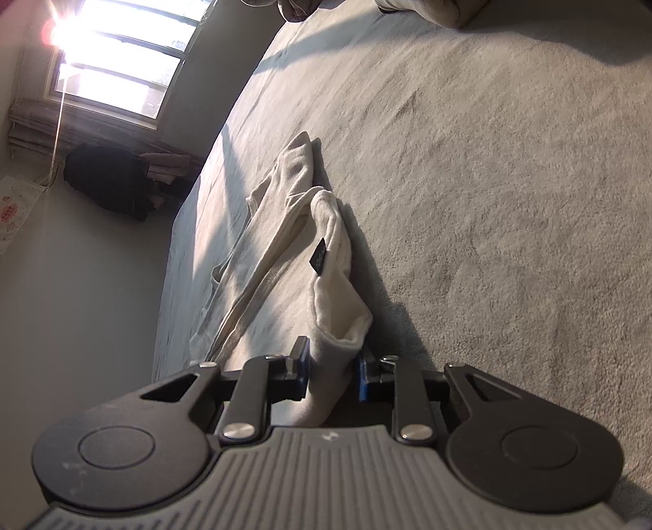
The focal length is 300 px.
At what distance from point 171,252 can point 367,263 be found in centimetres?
160.4

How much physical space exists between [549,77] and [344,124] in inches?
7.69

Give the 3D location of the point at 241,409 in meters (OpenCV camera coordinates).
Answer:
(-0.021, 0.034, 0.067)

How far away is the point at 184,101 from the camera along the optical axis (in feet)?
6.77

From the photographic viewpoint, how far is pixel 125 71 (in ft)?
5.81

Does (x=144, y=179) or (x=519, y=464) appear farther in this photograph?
(x=144, y=179)

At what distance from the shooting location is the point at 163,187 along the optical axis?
2.36m

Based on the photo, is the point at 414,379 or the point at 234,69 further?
the point at 234,69

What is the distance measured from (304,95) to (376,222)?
307mm

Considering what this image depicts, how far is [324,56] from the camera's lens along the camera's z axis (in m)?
0.37

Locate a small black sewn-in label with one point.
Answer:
[319,255]

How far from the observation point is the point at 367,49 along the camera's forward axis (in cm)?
26.5

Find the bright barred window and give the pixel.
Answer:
(122, 49)

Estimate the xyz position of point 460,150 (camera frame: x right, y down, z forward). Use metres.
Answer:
(0.072, -0.065, 0.143)

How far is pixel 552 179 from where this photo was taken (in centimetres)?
9.5

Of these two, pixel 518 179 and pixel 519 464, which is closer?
pixel 519 464

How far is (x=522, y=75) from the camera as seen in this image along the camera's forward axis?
0.11 metres

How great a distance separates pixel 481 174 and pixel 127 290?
241.9cm

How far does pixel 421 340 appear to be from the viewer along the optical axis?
0.439 ft
